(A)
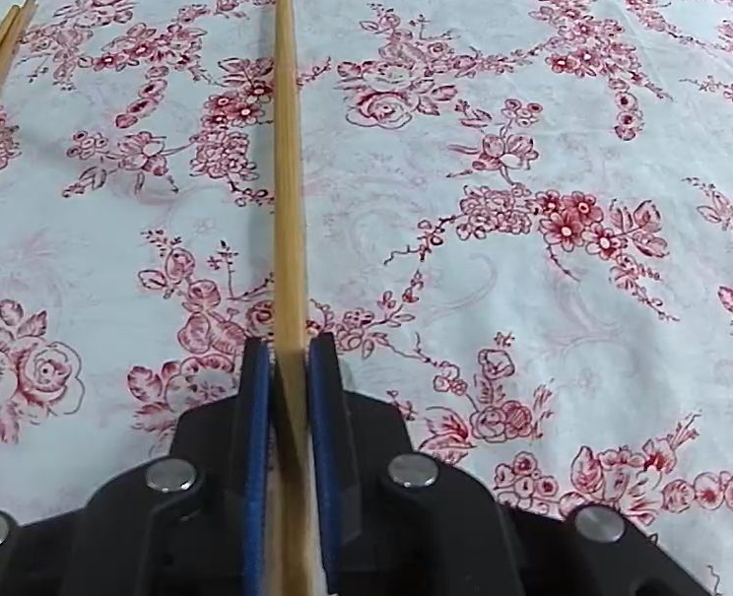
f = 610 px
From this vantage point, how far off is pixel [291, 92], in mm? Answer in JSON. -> {"result_mm": 178}
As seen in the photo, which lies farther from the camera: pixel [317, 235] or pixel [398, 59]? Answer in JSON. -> {"result": "pixel [398, 59]"}
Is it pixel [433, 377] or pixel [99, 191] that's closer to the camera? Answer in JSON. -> {"result": "pixel [433, 377]"}
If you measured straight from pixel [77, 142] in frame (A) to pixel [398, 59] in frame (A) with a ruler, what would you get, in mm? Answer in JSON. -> {"result_mm": 110}
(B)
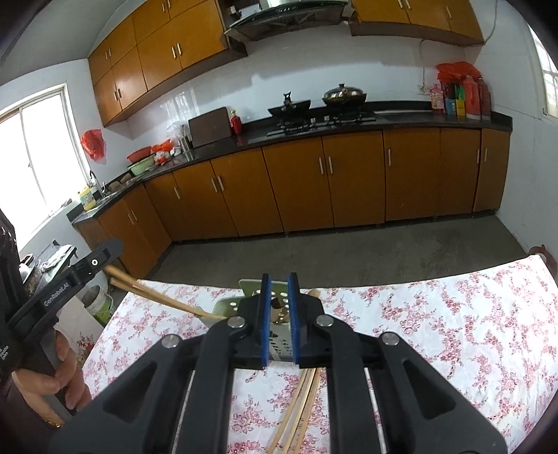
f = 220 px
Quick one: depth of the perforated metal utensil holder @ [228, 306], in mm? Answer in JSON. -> {"result_mm": 297}
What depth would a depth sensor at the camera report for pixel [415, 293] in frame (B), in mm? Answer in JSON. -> {"result_mm": 337}
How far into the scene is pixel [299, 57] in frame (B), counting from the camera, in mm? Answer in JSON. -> {"result_mm": 1312}
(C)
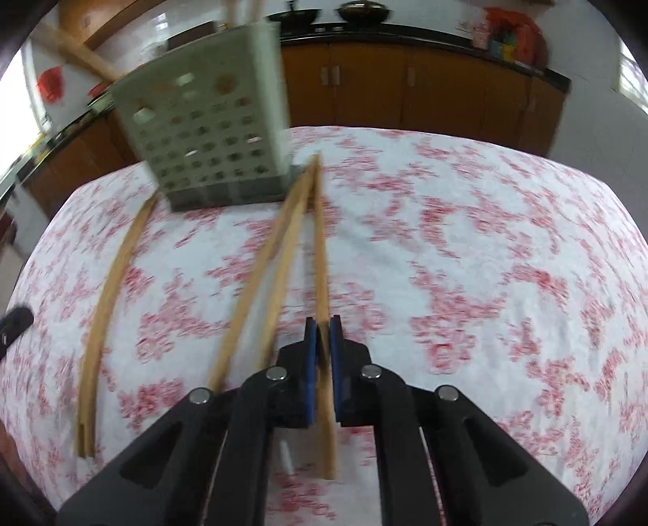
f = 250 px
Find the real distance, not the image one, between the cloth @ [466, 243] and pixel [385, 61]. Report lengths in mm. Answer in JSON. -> {"result_mm": 1225}
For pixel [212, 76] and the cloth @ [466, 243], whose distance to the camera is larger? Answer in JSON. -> {"result": "cloth @ [466, 243]"}
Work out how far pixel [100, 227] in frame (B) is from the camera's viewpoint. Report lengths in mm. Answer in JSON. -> {"result_mm": 1179}
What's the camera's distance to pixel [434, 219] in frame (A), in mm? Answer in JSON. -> {"result_mm": 158}
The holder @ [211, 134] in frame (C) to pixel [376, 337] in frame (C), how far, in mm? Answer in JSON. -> {"result_mm": 173}
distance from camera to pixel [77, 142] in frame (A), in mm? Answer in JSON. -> {"result_mm": 168}
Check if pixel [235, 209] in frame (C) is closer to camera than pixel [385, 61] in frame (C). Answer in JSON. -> {"result": true}
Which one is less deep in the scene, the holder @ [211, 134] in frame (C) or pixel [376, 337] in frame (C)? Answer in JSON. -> {"result": "pixel [376, 337] in frame (C)"}
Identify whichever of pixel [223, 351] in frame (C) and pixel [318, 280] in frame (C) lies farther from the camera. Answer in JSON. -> {"result": "pixel [318, 280] in frame (C)"}
